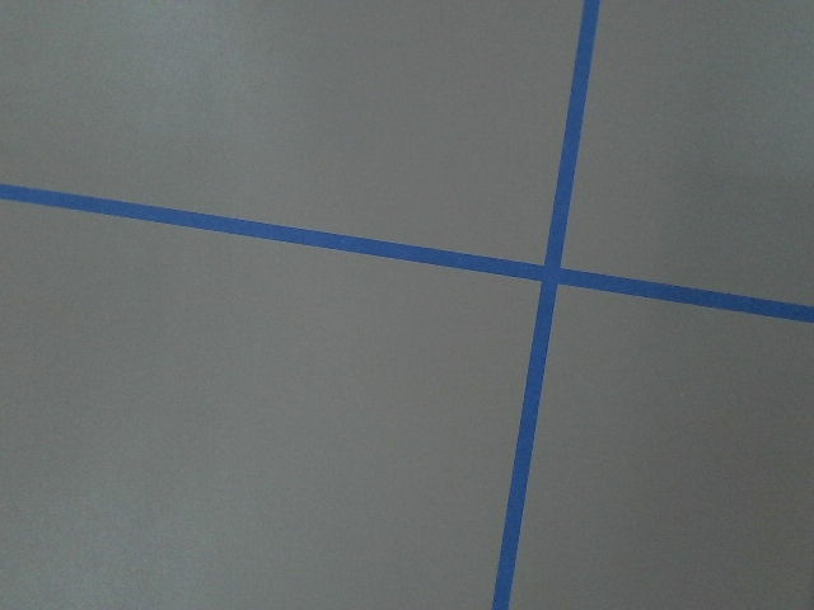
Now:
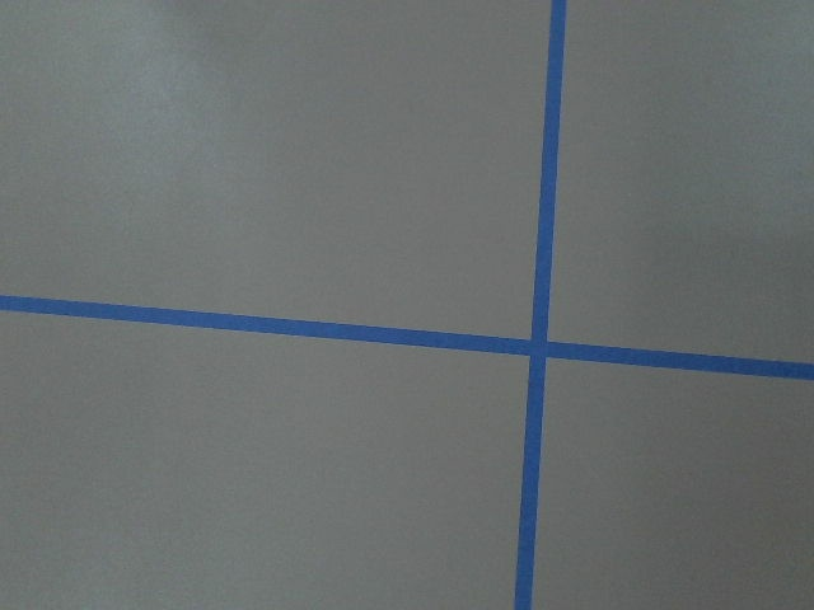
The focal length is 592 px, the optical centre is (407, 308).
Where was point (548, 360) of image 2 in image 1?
[560, 286]
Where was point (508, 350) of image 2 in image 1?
[520, 274]
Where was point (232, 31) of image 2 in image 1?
out of view
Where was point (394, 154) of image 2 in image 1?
[421, 66]
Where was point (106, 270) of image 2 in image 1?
[122, 167]
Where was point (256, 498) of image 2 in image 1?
[262, 402]
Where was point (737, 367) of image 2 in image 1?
[748, 307]
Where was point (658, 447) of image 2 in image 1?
[661, 380]
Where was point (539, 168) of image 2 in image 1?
[569, 91]
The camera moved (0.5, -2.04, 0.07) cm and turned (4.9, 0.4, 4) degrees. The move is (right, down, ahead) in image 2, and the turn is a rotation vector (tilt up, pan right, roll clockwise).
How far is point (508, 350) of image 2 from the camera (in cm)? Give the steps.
Match in image 1: (520, 274)
Lens distortion: small
Corrected for the turn = (520, 274) rotated by (-4.9, -0.4, -4) degrees = (515, 317)
Parallax in y = 317 − 350 = -33 px
Pixels from centre = 317 − 308 = 9 px
Depth = (focal length × move down − pixels from centre × move ahead) / parallax = (592 × (-2.04) − 9 × 0.07) / (-33) = (-1207.68 − 0.63) / (-33) = -1208.31 / (-33) = 36.6 cm
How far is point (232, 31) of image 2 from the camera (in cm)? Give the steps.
Match in image 1: out of view, so can't triangulate
Estimated depth ≈ 40.5 cm
